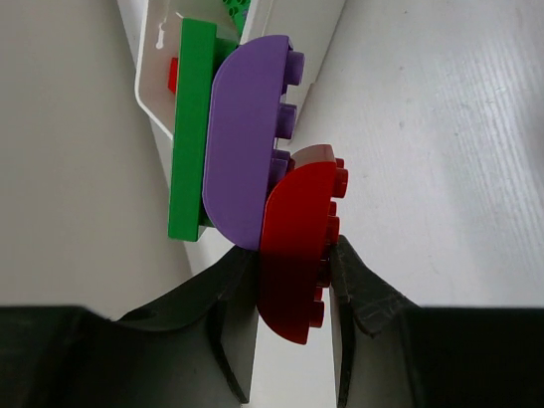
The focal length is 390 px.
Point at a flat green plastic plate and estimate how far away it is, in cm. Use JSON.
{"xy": [190, 126], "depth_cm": 11.1}
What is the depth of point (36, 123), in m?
0.50
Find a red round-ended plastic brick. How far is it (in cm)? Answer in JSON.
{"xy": [298, 206], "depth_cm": 11.6}
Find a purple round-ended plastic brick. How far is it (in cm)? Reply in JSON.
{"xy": [249, 137], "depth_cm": 11.1}
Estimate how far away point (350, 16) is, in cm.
30.9
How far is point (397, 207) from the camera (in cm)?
31.5
